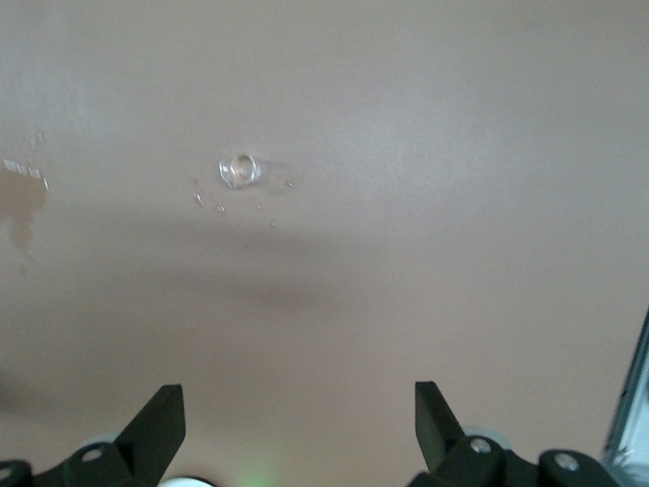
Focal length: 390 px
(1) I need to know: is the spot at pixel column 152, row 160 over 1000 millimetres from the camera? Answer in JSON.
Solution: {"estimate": false}
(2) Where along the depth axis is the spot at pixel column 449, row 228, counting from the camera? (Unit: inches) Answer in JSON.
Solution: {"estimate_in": 24.3}
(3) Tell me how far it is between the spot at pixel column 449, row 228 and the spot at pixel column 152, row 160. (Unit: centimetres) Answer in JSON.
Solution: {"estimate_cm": 47.6}
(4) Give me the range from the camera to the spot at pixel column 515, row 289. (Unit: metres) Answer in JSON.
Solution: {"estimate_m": 0.631}
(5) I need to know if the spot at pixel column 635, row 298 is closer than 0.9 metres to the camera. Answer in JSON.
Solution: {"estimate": true}
